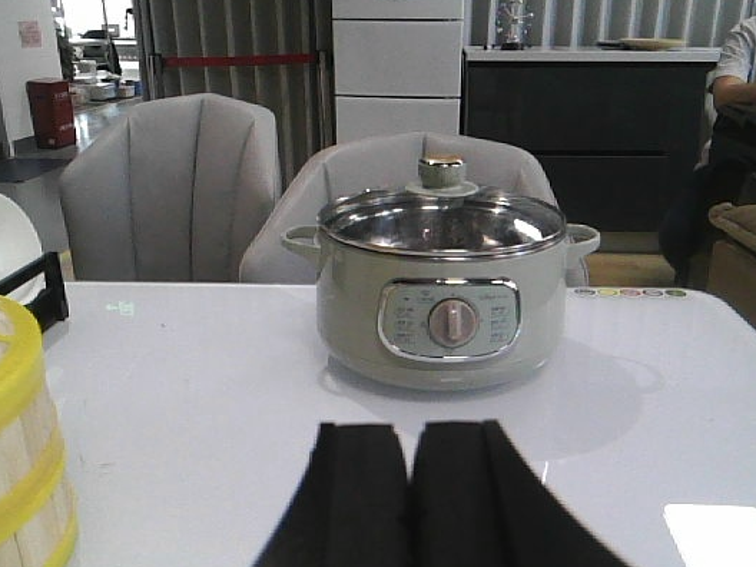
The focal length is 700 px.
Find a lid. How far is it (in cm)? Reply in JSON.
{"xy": [490, 222], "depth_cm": 62.5}
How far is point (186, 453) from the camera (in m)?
0.556
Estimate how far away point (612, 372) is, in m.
0.686
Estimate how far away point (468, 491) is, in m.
0.102
